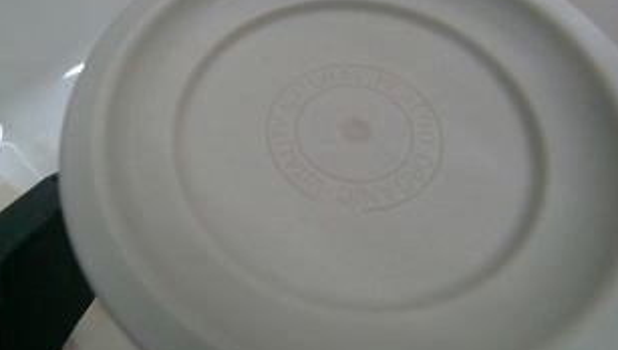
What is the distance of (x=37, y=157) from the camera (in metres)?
0.15

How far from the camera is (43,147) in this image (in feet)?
0.50

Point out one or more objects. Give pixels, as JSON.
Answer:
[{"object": "round off-white plate", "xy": [367, 161]}]

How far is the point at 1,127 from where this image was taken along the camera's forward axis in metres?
0.15

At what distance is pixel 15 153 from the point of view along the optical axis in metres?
0.15

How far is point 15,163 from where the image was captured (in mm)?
149
